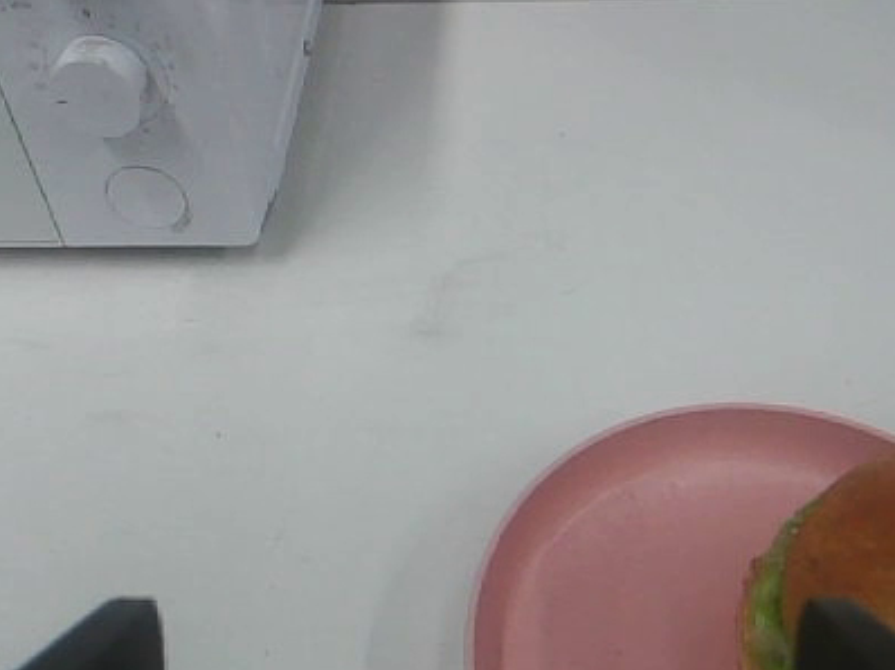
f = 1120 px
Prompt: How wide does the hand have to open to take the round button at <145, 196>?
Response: ~1.4 inches

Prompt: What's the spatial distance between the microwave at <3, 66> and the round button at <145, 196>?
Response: ~3.1 inches

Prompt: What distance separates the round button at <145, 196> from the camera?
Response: ~20.0 inches

